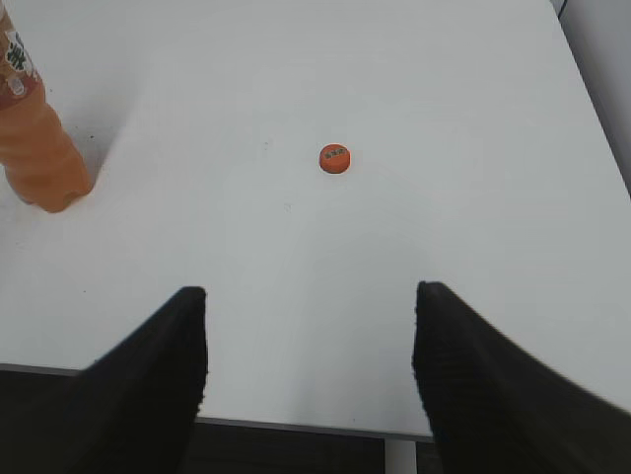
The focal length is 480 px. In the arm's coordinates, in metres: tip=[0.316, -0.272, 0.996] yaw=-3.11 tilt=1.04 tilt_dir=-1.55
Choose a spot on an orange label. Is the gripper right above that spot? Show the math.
Orange label: at (18, 73)
Where the gripper would land: (301, 467)
Gap right in the image ~ -0.196 m
Gap up in the image ~ 0.229 m
Image right, in the arm's axes = (cos(yaw), sin(yaw)) = (cos(-3.11), sin(-3.11)) = (-1.000, -0.032)
Image up, in the arm's axes = (-sin(yaw), cos(yaw)) = (0.032, -1.000)
Move = gap right * image right + gap up * image up = -0.196 * (-1.000, -0.032) + 0.229 * (0.032, -1.000) = (0.203, -0.223) m
Target = tip + move = (0.316, -0.272) + (0.203, -0.223) = (0.519, -0.495) m
Distance to move = sqrt(0.203**2 + (-0.223)**2) = 0.302 m
Lined up (within 0.02 m)? 0.302 >= 0.02, so no
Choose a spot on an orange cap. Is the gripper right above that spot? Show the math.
Orange cap: at (333, 155)
Where the gripper would land: (301, 467)
Gap right in the image ~ 0.030 m
Gap up in the image ~ 0.260 m
Image right, in the arm's axes = (cos(yaw), sin(yaw)) = (cos(-3.11), sin(-3.11)) = (-1.000, -0.032)
Image up, in the arm's axes = (-sin(yaw), cos(yaw)) = (0.032, -1.000)
Move = gap right * image right + gap up * image up = 0.030 * (-1.000, -0.032) + 0.260 * (0.032, -1.000) = (-0.022, -0.261) m
Target = tip + move = (0.316, -0.272) + (-0.022, -0.261) = (0.294, -0.533) m
Distance to move = sqrt((-0.022)**2 + (-0.261)**2) = 0.262 m
Lined up (within 0.02 m)? 0.262 >= 0.02, so no
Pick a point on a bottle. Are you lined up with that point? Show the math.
Bottle: at (44, 168)
Where the gripper would land: (301, 467)
Gap right in the image ~ -0.205 m
Gap up in the image ~ 0.213 m
Image right, in the arm's axes = (cos(yaw), sin(yaw)) = (cos(-3.11), sin(-3.11)) = (-1.000, -0.032)
Image up, in the arm's axes = (-sin(yaw), cos(yaw)) = (0.032, -1.000)
Move = gap right * image right + gap up * image up = -0.205 * (-1.000, -0.032) + 0.213 * (0.032, -1.000) = (0.212, -0.206) m
Target = tip + move = (0.316, -0.272) + (0.212, -0.206) = (0.528, -0.478) m
Distance to move = sqrt(0.212**2 + (-0.206)**2) = 0.296 m
Lined up (within 0.02 m)? 0.296 >= 0.02, so no
